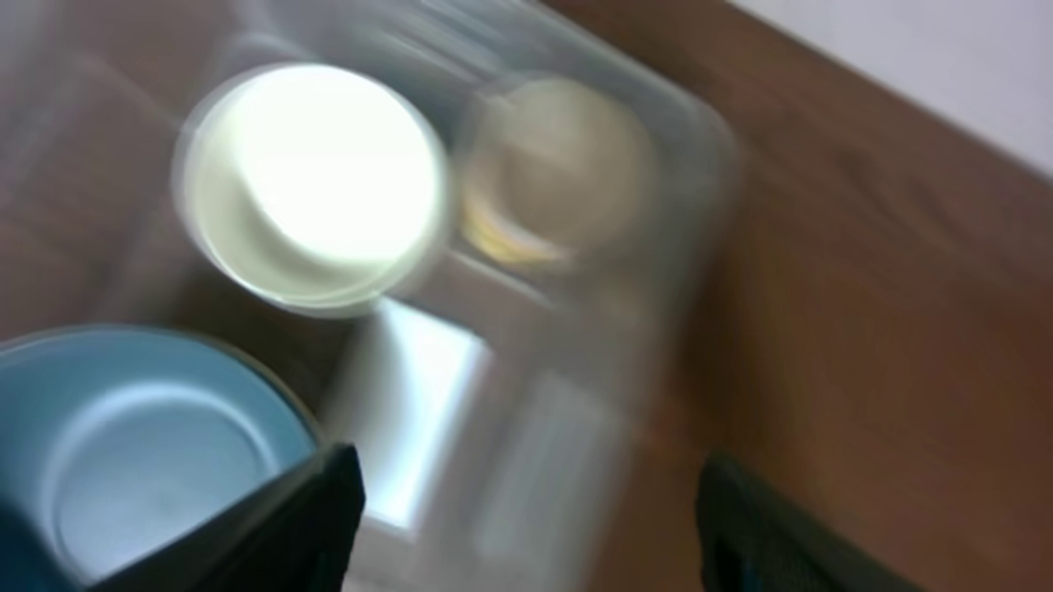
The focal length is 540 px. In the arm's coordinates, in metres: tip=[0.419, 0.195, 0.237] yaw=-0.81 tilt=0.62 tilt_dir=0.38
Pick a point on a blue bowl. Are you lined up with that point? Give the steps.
Blue bowl: at (152, 430)
Spot straight below the gripper: (421, 403)
Offset right in the picture ≈ -0.135 m
Offset up in the picture ≈ -0.010 m
Picture right, in the arm's axes = (cos(yaw), sin(yaw)) = (cos(-0.81), sin(-0.81)) = (0.689, -0.724)
Picture up, in the arm's axes = (-sin(yaw), cos(yaw)) = (0.724, 0.689)
Move = offset right · picture right + offset up · picture up = -0.135 · (0.689, -0.724) + (-0.010) · (0.724, 0.689) = (-0.100, 0.091) m
Target = tip + move = (0.419, 0.195) + (-0.100, 0.091) = (0.319, 0.286) m
Distance to move = √((-0.100)² + 0.091²) = 0.135 m
Lined up (within 0.02 m)? 0.135 ≥ 0.02, so no
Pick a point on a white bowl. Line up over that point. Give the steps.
White bowl: at (308, 173)
Spot straight below the gripper: (421, 403)
Offset right in the picture ≈ -0.065 m
Offset up in the picture ≈ 0.121 m
Picture right, in the arm's axes = (cos(yaw), sin(yaw)) = (cos(-0.81), sin(-0.81)) = (0.689, -0.724)
Picture up, in the arm's axes = (-sin(yaw), cos(yaw)) = (0.724, 0.689)
Move = offset right · picture right + offset up · picture up = -0.065 · (0.689, -0.724) + 0.121 · (0.724, 0.689) = (0.043, 0.130) m
Target = tip + move = (0.419, 0.195) + (0.043, 0.130) = (0.462, 0.325) m
Distance to move = √(0.043² + 0.130²) = 0.137 m
Lined up to begin with (within 0.02 m)? 0.137 ≥ 0.02, so no
